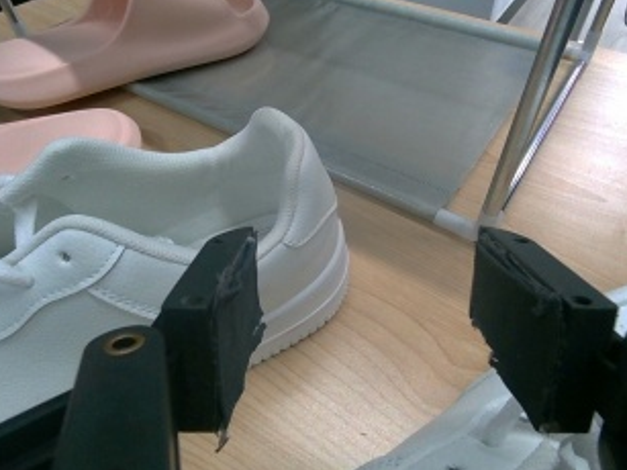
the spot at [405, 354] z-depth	22.4 cm
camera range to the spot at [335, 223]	21.3 cm
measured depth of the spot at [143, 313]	16.2 cm
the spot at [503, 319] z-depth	8.5 cm
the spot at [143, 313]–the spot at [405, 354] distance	12.8 cm
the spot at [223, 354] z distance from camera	7.6 cm
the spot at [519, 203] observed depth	28.7 cm
